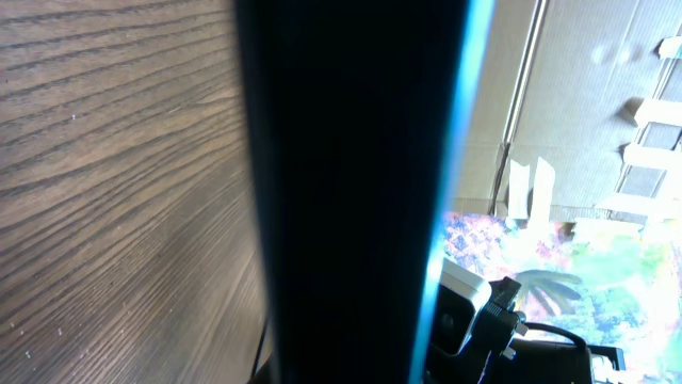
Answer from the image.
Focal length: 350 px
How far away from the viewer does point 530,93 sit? ~839 millimetres
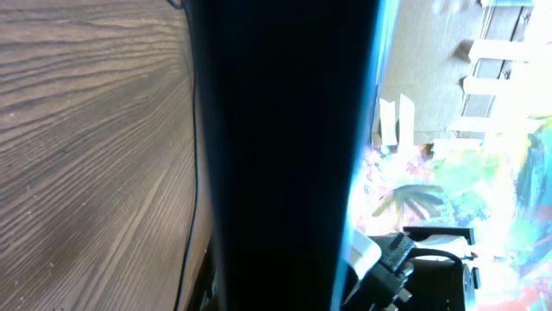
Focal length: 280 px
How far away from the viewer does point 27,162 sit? ~157 millimetres
